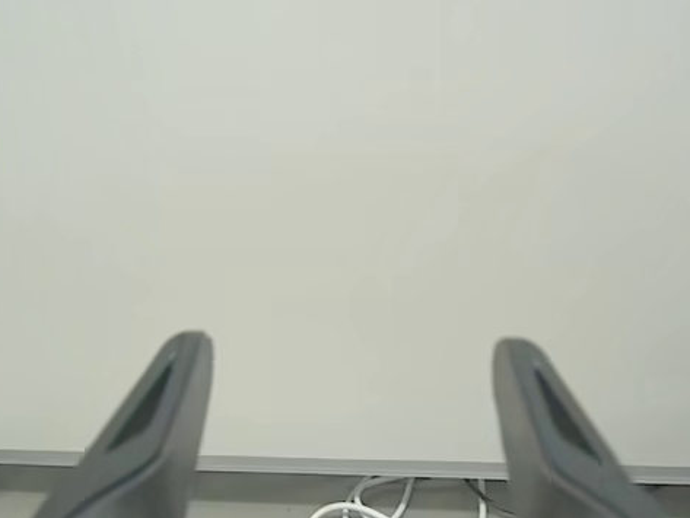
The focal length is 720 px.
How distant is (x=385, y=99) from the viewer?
22.79 inches

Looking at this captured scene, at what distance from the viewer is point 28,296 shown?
74.6 centimetres

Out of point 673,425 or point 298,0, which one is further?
point 673,425

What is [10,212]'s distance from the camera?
2.324 feet

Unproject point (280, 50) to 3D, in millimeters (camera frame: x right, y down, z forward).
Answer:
(-52, -164, 584)

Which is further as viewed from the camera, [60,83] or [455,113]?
[60,83]

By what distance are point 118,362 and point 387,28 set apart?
1.438 feet

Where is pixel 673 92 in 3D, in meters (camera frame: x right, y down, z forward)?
(0.239, -0.121, 0.527)

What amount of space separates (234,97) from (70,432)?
0.449m

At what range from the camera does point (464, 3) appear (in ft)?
1.767

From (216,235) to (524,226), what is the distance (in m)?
0.276

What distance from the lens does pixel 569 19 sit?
20.68 inches

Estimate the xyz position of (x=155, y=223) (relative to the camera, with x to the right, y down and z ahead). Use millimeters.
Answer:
(-178, -31, 674)

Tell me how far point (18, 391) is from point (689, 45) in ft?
2.450

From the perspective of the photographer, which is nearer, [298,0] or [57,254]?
[298,0]

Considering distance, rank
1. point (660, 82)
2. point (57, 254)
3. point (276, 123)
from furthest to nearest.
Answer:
point (57, 254) > point (276, 123) > point (660, 82)

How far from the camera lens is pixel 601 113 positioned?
0.544 meters

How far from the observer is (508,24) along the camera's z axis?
0.537 m

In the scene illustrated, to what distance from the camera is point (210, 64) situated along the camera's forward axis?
1.978ft

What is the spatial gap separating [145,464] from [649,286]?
57.6 centimetres

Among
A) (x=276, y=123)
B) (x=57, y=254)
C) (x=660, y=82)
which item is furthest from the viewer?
(x=57, y=254)

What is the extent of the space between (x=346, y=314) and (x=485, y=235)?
15.0 centimetres

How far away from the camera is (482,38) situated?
1.788ft
